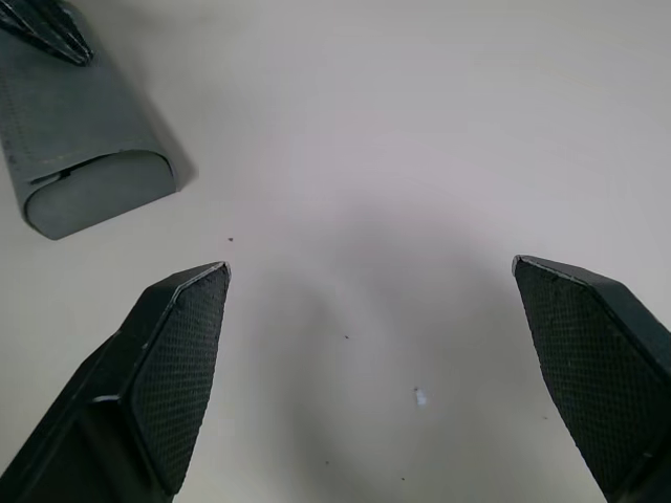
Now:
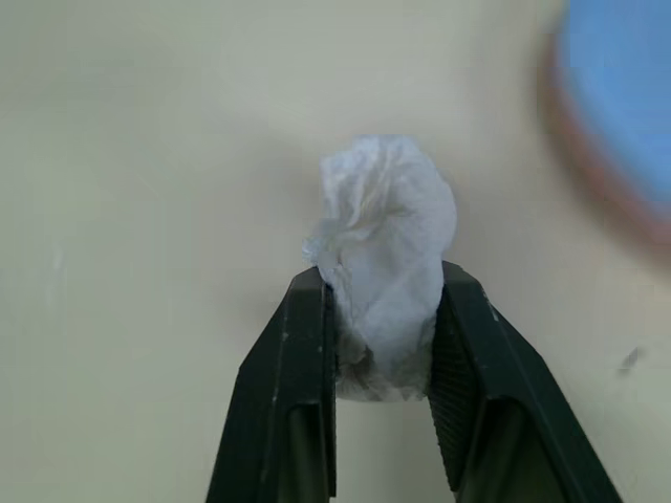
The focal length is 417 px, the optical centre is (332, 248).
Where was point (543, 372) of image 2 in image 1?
on the gripper
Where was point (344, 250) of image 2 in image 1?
out of view
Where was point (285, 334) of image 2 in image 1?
on the gripper
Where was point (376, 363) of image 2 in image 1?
moved
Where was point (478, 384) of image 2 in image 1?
on the gripper
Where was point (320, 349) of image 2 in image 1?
on the gripper
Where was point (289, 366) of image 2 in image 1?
on the gripper
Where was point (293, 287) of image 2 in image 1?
on the gripper
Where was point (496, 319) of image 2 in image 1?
on the gripper
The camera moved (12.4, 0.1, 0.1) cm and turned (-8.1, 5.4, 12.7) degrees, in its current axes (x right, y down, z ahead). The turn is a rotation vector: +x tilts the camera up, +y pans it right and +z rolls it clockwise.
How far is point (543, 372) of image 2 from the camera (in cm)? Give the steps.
Same point in image 1: it moves with the camera, so can't triangulate
Depth by eye ≈ 6.2 cm
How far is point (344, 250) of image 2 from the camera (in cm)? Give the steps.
Same point in image 1: out of view, so can't triangulate
Depth by eye ≈ 7.6 cm
